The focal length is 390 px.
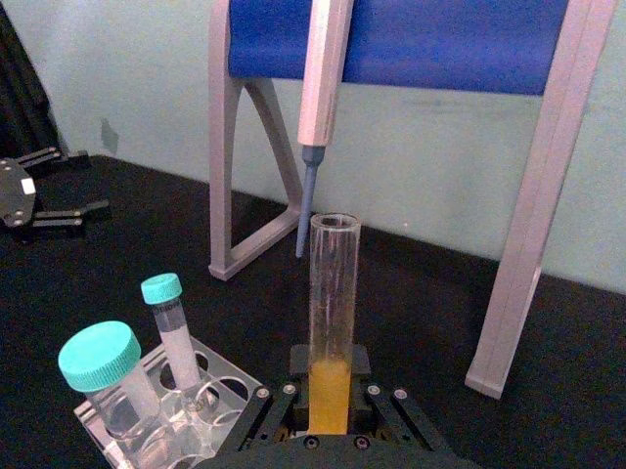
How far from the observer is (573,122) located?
0.210m

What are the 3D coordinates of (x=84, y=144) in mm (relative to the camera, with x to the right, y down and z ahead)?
(-503, -203, 851)

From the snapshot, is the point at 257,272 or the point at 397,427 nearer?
the point at 397,427

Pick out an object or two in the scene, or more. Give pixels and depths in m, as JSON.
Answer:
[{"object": "rack", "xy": [148, 445], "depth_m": 0.207}, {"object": "test tube", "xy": [333, 294], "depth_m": 0.126}]

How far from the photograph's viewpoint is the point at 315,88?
0.889 feet

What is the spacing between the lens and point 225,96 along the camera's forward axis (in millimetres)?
356

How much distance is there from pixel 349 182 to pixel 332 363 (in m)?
0.370

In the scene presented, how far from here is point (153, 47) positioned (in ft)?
1.897

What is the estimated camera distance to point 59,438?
276mm

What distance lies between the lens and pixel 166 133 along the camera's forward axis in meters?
0.663

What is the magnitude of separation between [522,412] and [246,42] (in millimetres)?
364

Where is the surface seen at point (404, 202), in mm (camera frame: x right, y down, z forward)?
(111, -38, 456)

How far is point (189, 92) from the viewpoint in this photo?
58.2 cm

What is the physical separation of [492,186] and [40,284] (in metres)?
0.507

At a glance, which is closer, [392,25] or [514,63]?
[514,63]

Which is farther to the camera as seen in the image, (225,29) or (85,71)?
(85,71)

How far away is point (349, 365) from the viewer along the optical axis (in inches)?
5.48

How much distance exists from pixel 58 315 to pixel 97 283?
53 millimetres
